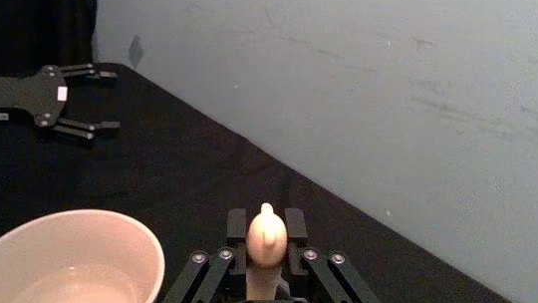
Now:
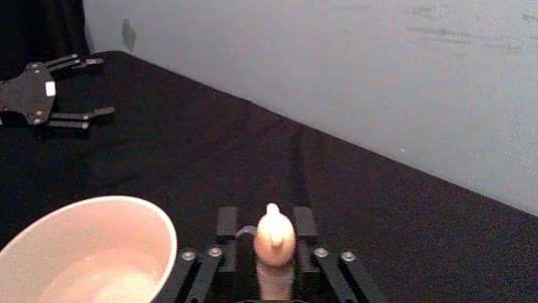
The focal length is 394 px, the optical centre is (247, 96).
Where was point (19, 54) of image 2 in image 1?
[27, 52]
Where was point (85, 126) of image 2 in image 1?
[89, 136]
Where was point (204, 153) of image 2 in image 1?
[195, 183]
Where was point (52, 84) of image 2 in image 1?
[64, 89]
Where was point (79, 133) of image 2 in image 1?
[82, 142]
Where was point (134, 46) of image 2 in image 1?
[140, 63]
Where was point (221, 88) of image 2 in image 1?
[219, 120]
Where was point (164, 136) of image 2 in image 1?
[158, 158]
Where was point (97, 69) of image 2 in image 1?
[108, 82]
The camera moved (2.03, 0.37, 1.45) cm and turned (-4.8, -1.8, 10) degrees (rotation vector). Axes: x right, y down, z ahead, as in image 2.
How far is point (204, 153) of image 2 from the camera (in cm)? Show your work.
In image 1: (195, 183)
Lens distortion: small
Without the rotation = (195, 183) rotated by (4.8, 1.8, -10) degrees = (221, 155)
Parallax in x = 221 − 204 = 17 px
Pixels from centre = 221 − 247 = -26 px
Depth = (focal length × move right − pixels from centre × move ahead) / parallax = (394 × 2.03 − (-26) × 1.45) / 17 = (799.82 − (-37.7)) / 17 = 837.52 / 17 = 49.3 cm
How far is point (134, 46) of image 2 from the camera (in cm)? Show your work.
In image 1: (140, 63)
Lens distortion: small
Without the rotation = (140, 63) rotated by (4.8, 1.8, -10) degrees = (145, 48)
Parallax in x = 145 − 134 = 11 px
Pixels from centre = 145 − 247 = -102 px
Depth = (focal length × move right − pixels from centre × move ahead) / parallax = (394 × 2.03 − (-102) × 1.45) / 11 = (799.82 − (-147.9)) / 11 = 947.72 / 11 = 86.2 cm
